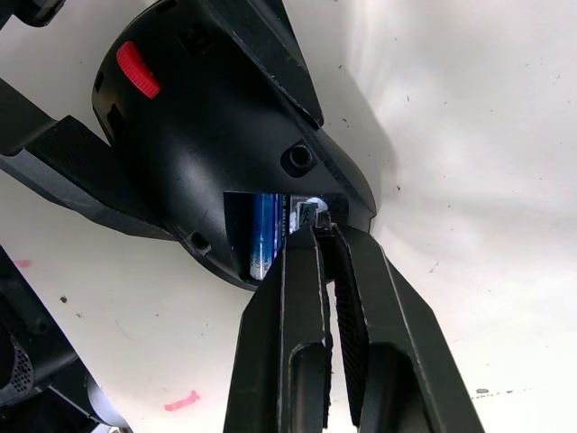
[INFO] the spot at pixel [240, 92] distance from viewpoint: 9.7 centimetres
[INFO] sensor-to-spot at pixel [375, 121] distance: 11.5 centimetres
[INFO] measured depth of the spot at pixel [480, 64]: 10.5 centimetres
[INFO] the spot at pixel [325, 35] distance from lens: 11.1 centimetres
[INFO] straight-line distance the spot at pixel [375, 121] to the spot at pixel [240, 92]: 4.6 centimetres
